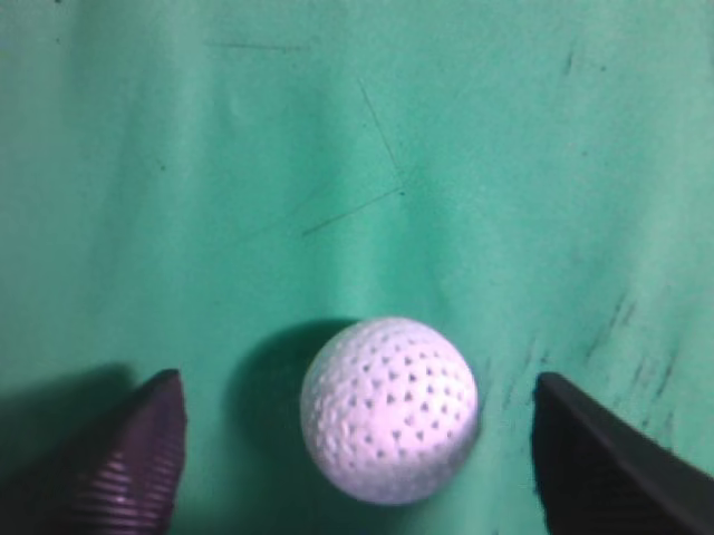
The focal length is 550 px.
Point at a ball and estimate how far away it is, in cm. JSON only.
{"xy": [389, 409], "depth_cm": 11.1}
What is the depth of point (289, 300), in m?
0.148
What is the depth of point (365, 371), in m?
0.115
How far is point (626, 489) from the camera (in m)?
0.082
